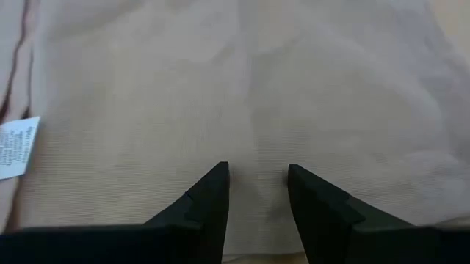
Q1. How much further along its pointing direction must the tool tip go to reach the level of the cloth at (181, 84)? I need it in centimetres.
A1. 3.1 centimetres

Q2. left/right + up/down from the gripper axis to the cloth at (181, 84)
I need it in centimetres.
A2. left 3.9 centimetres, then up 3.6 centimetres

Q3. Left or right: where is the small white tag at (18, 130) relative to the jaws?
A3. left

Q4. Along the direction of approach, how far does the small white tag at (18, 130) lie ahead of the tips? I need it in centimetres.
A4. 1.1 centimetres

